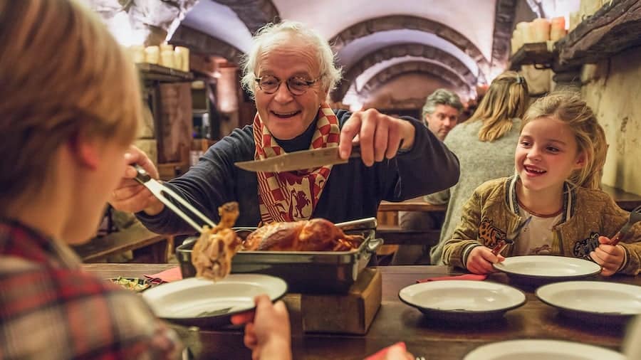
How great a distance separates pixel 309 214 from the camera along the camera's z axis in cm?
209

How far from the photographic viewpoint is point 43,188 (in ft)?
1.93

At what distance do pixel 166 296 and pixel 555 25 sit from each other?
4308 mm

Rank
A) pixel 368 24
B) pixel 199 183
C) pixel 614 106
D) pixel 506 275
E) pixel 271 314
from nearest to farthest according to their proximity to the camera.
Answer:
pixel 271 314, pixel 506 275, pixel 199 183, pixel 614 106, pixel 368 24

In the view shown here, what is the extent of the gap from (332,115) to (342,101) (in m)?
11.7

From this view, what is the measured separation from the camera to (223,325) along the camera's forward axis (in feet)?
3.72

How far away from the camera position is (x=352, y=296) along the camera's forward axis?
1165 millimetres

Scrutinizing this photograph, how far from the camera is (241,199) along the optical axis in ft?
7.08

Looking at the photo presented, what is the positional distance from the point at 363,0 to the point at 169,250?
567cm

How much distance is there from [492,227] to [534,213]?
193 mm

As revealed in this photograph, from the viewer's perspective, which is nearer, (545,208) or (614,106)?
(545,208)

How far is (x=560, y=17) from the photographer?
14.7 feet

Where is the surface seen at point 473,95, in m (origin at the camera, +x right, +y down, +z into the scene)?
(3.77, -2.08, 12.99)

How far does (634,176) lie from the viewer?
135 inches

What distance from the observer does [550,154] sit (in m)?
2.06

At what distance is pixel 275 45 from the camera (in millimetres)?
2006

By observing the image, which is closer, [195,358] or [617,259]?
[195,358]

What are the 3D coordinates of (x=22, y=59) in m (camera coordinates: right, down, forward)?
(-0.31, -0.12, 0.55)

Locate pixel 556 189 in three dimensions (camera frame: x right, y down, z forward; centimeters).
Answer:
(96, 4, 216)

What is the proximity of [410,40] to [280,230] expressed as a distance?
12.7 meters

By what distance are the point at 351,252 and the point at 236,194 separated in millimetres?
1180

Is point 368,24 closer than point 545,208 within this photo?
No

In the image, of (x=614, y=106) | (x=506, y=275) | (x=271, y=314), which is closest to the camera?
(x=271, y=314)
